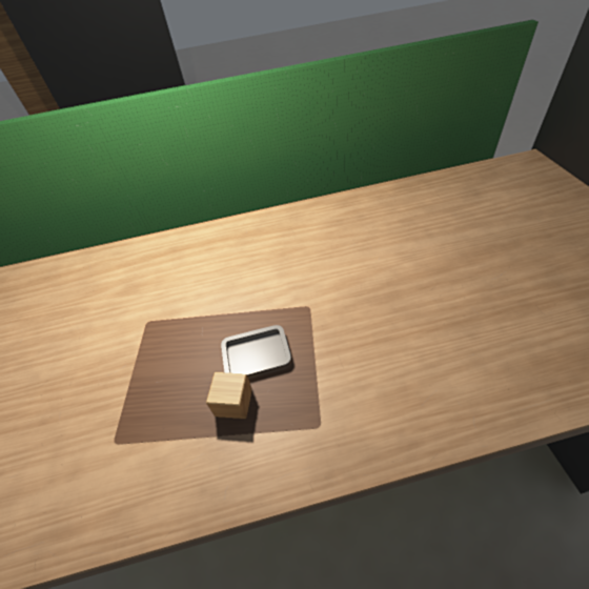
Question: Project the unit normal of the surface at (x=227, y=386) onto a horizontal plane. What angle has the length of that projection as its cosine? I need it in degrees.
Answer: 90

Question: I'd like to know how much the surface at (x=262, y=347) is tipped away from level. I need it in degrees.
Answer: 0

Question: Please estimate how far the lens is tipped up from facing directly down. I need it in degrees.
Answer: 41

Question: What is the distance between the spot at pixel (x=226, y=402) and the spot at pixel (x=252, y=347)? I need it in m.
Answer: 0.12

